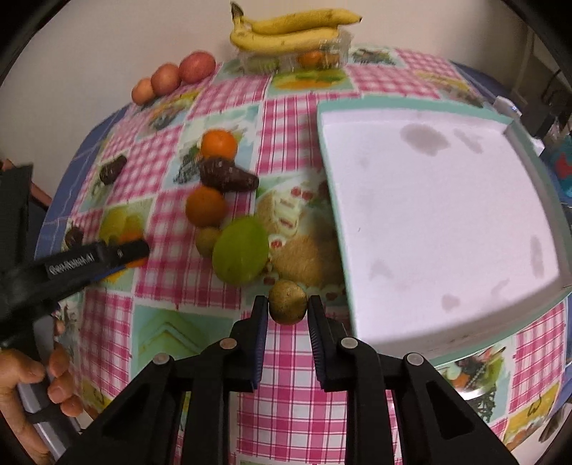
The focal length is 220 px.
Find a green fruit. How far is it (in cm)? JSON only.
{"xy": [241, 250], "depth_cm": 14.2}
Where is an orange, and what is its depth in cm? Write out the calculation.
Pixel: (205, 207)
Endpoints: (196, 226), (215, 189)
Size in pixels = sqrt((215 - 196)**2 + (226 - 189)**2) = 42 px
Physical size ~ 3.5 cm
Distance from the camera = focal length * physical size / size in pixels = 220 * 3.5 / 42 = 18.3 cm
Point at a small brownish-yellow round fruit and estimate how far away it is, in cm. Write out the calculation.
Pixel: (286, 297)
Endpoints: (287, 280), (287, 324)
Size in pixels = 324 - 280 = 44 px
Physical size ~ 2.4 cm
Distance from the camera = focal length * physical size / size in pixels = 220 * 2.4 / 44 = 12.0 cm
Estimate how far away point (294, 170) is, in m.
0.20
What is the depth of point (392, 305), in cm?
13.9
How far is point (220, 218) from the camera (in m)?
0.18
